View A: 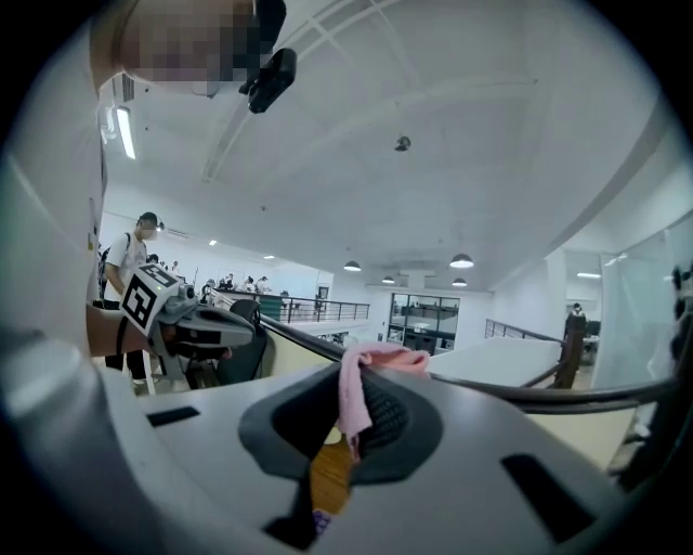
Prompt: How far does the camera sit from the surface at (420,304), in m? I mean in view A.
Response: The camera is 6.4m from the surface at (420,304).

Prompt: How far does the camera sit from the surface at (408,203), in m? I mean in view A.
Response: About 3.3m.

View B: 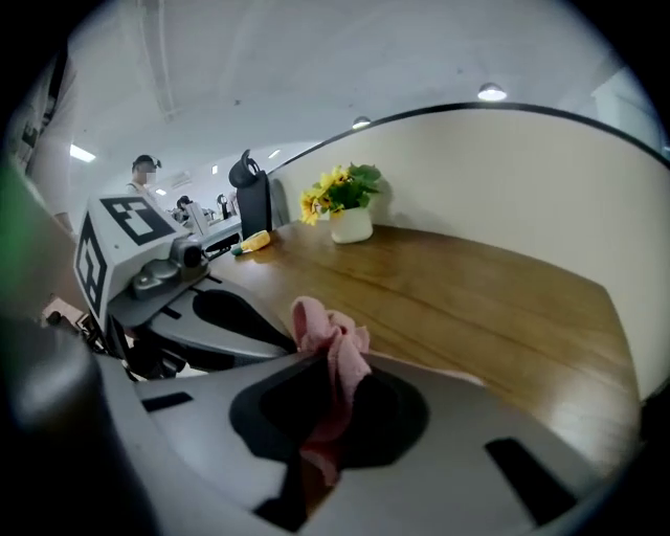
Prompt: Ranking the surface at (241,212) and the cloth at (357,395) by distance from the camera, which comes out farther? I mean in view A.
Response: The surface at (241,212), it's more distant.

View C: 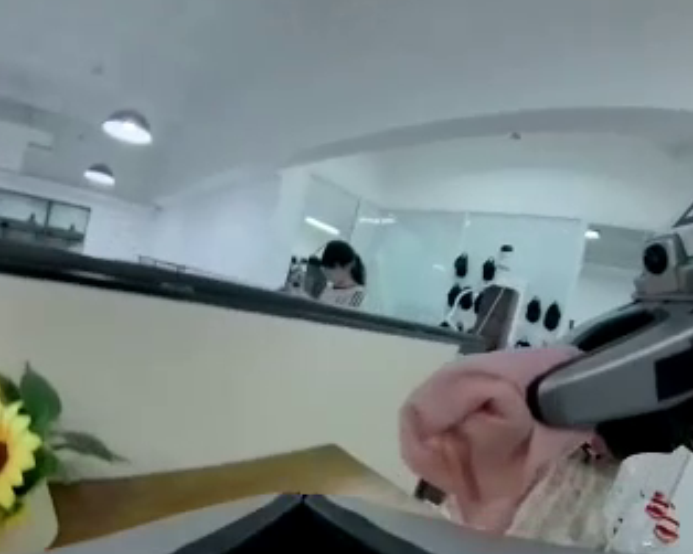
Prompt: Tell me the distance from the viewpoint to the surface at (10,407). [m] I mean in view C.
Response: It's 0.2m away.

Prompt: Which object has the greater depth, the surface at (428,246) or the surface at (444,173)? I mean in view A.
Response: The surface at (428,246), it's more distant.

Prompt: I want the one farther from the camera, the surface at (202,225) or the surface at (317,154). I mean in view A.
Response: I'd go with the surface at (202,225).

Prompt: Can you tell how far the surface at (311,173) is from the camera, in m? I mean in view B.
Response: Approximately 0.5m.

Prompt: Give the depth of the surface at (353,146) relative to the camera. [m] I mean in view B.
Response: 0.4m, roughly.

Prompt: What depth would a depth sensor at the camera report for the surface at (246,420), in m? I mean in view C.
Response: Approximately 0.5m.

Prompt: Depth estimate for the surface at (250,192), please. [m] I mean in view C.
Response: Estimated at 3.8m.

